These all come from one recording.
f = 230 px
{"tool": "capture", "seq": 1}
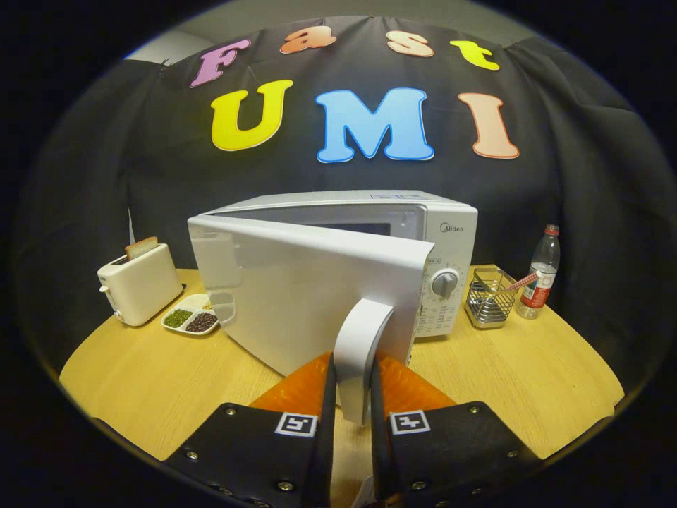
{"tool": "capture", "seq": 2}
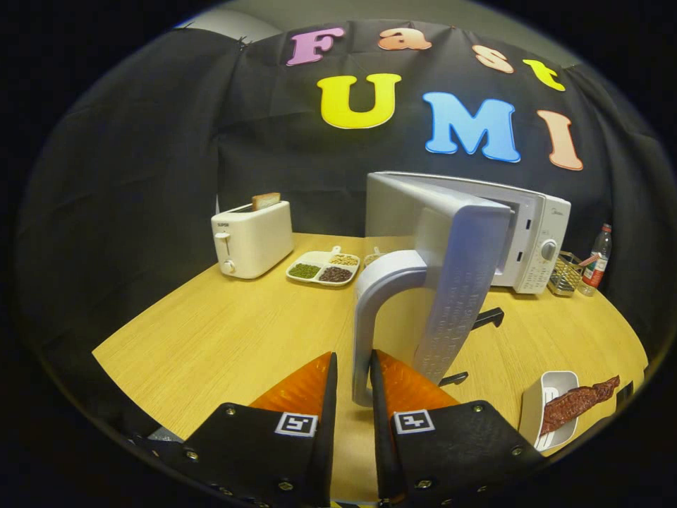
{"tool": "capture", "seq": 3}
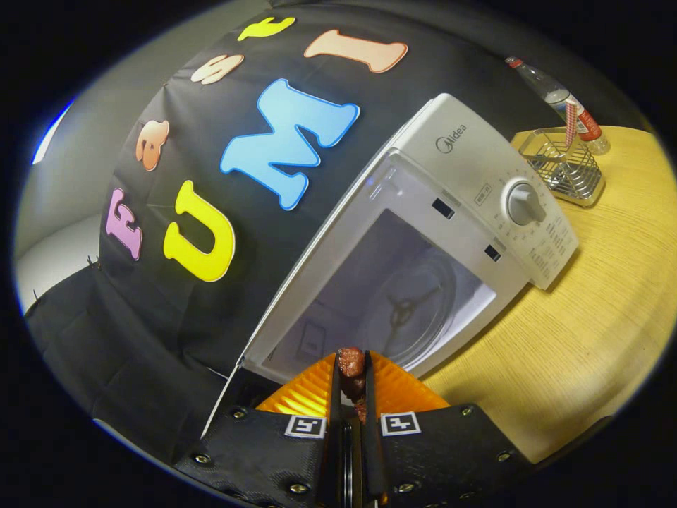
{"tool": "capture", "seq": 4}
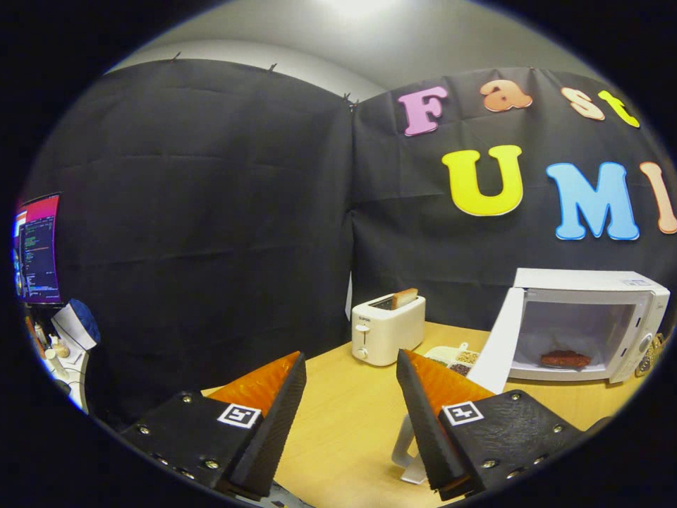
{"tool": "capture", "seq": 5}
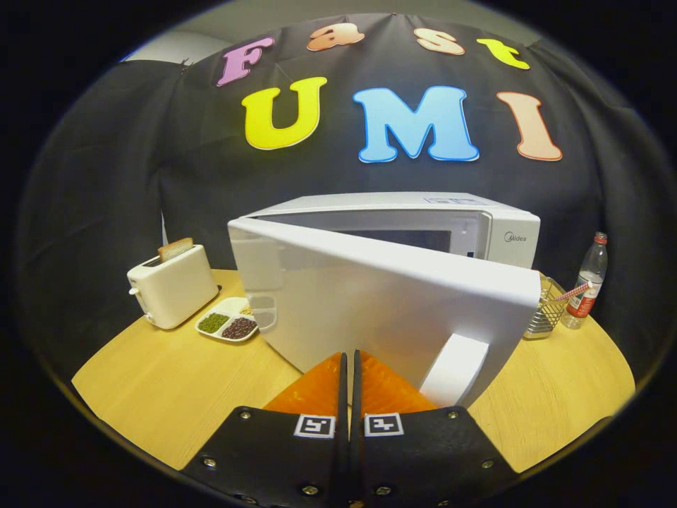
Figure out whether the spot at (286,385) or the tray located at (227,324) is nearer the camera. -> Of the tray located at (227,324) and the spot at (286,385), the camera is closer to the spot at (286,385).
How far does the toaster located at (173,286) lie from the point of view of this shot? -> Measured from the camera, the toaster located at (173,286) is 40.3 cm away.
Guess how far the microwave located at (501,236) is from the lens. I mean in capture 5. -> Relative to the camera, the microwave located at (501,236) sits at a depth of 20.1 cm.
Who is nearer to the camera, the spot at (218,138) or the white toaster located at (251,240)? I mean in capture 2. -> Between the spot at (218,138) and the white toaster located at (251,240), the one more in the foreground is the white toaster located at (251,240).
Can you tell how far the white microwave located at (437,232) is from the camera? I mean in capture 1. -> Looking through the camera, the white microwave located at (437,232) is about 25.4 cm away.
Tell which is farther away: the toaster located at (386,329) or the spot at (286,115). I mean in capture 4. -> Ranking the toaster located at (386,329) and the spot at (286,115) by depth, the farther comes out as the spot at (286,115).
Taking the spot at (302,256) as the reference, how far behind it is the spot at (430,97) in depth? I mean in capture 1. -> The depth of the spot at (430,97) minus the depth of the spot at (302,256) comes out to 36.2 cm.
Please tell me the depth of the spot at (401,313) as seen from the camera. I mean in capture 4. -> Looking through the camera, the spot at (401,313) is about 45.8 cm away.
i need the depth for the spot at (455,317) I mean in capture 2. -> Relative to the camera, the spot at (455,317) sits at a depth of 10.3 cm.
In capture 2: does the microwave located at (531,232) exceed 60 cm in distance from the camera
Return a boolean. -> false
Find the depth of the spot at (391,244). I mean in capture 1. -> The spot at (391,244) has a depth from the camera of 12.3 cm.
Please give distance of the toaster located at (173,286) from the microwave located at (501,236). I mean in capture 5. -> The actual distance between the toaster located at (173,286) and the microwave located at (501,236) is close to 57.6 cm.
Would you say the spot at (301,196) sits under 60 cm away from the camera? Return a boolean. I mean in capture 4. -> false
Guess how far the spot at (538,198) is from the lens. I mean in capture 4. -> The distance between the lens and the spot at (538,198) is 51.8 cm.
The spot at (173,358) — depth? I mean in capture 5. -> The distance from the camera to the spot at (173,358) is 30.3 cm.
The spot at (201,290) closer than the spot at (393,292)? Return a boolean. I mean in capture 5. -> false
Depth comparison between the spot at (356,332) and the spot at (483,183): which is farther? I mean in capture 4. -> Between the spot at (356,332) and the spot at (483,183), the object deeper in the scene is the spot at (483,183).
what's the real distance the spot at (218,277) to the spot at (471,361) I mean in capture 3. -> From the spot at (218,277) to the spot at (471,361) it is 68.4 cm.
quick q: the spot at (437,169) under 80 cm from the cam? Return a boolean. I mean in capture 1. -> true
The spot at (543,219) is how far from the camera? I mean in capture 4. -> Along the camera's viewing axis, the spot at (543,219) is 50.9 cm out.
